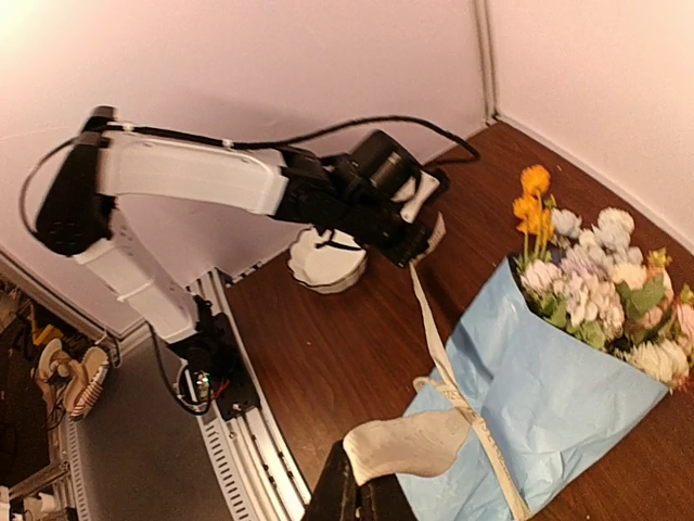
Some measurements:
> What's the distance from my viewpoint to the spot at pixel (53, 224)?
around 25.9 cm
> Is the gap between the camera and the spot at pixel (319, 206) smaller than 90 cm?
yep
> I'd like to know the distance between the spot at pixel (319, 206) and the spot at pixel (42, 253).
around 53.5 cm
